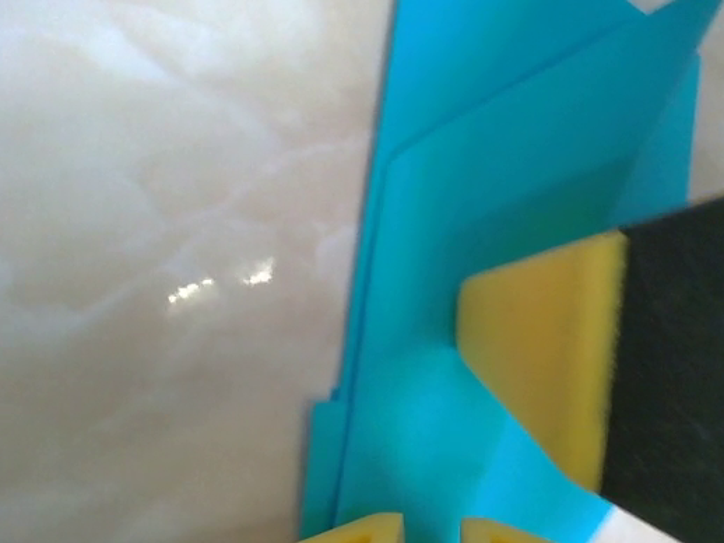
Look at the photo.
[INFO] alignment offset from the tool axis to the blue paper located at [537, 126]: 21 mm to the right; 62 mm up.
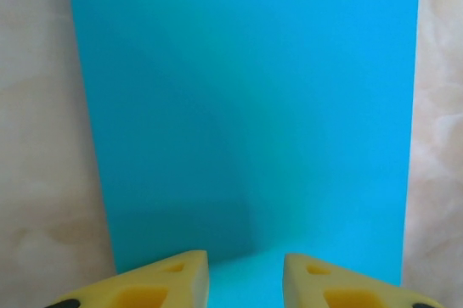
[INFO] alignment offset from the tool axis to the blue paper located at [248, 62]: 0 mm to the right; 54 mm up.
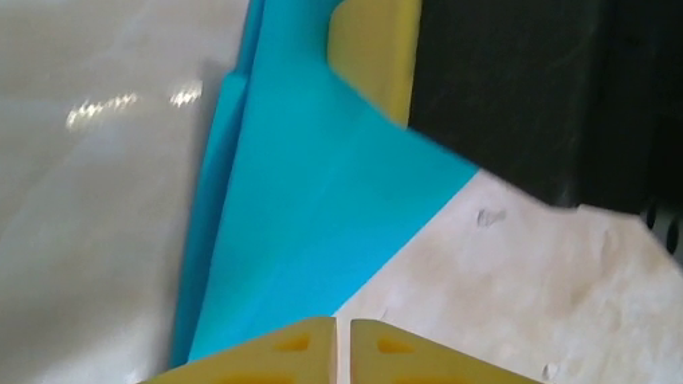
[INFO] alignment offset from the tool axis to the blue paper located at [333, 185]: 3 mm to the left; 2 mm up.
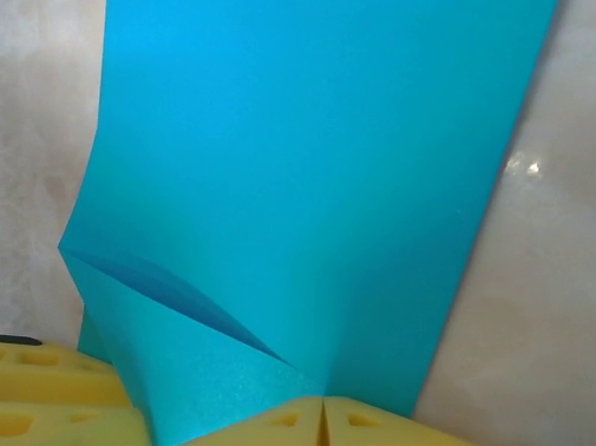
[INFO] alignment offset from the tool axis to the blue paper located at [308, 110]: 3 mm to the left; 58 mm up.
